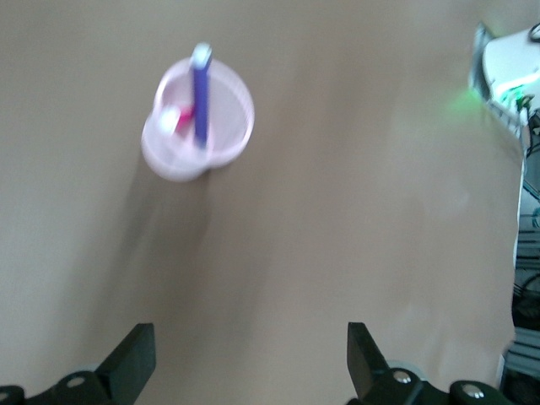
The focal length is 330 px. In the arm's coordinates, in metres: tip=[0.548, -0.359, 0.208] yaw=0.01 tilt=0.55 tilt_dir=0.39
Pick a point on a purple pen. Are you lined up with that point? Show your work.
Purple pen: at (201, 58)
Going straight down, the gripper lands at: (164, 284)
Error right in the picture ≈ -0.004 m
Error up in the picture ≈ 0.184 m
Picture right, in the arm's axes = (cos(yaw), sin(yaw)) = (cos(0.01), sin(0.01)) = (1.000, 0.010)
Picture up, in the arm's axes = (-sin(yaw), cos(yaw)) = (-0.010, 1.000)
Move = error right × picture right + error up × picture up = -0.004 × (1.000, 0.010) + 0.184 × (-0.010, 1.000) = (-0.006, 0.184) m
Target = tip + move = (0.548, -0.359) + (-0.006, 0.184) = (0.542, -0.175) m
Length of the move = √((-0.006)² + 0.184²) = 0.184 m
Lined up (within 0.02 m)? 0.184 ≥ 0.02, so no
